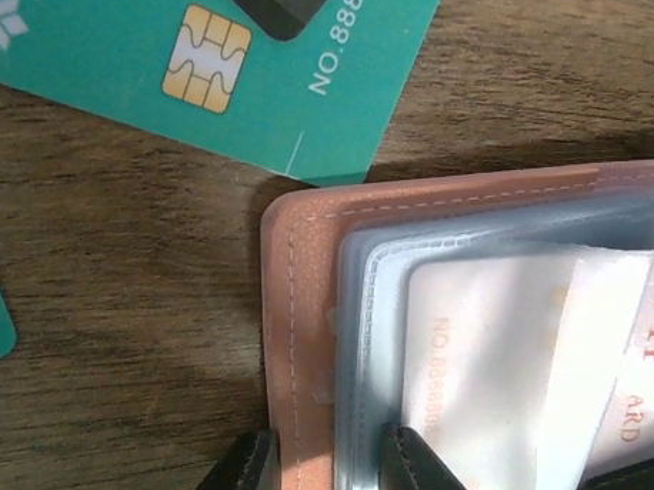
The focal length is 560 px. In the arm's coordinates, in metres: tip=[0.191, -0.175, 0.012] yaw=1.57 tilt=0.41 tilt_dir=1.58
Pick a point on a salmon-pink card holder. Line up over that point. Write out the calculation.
Salmon-pink card holder: at (299, 340)
Where the gripper would land: (329, 461)
Error right in the image ~ -0.004 m
Error up in the image ~ 0.023 m
Image right, in the arm's axes = (cos(yaw), sin(yaw)) = (cos(1.57), sin(1.57)) = (0.001, 1.000)
Image up, in the arm's axes = (-sin(yaw), cos(yaw)) = (-1.000, 0.001)
Move = error right * image right + error up * image up = -0.004 * (0.001, 1.000) + 0.023 * (-1.000, 0.001) = (-0.023, -0.004) m
New position = tip + move = (0.191, -0.175) + (-0.023, -0.004) = (0.168, -0.179) m
Distance to move = sqrt((-0.023)**2 + (-0.004)**2) = 0.023 m
Lined up already (within 0.02 m)? 0.023 >= 0.02, so no
